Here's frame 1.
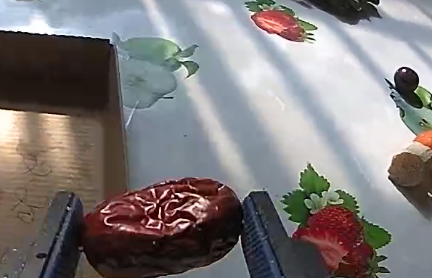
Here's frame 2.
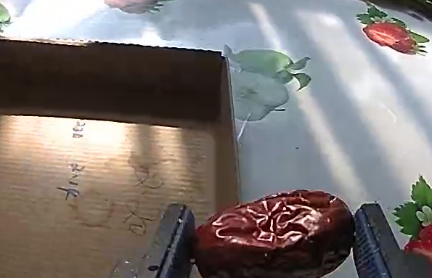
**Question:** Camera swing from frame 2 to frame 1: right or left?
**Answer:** right

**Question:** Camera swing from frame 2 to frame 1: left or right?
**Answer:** right

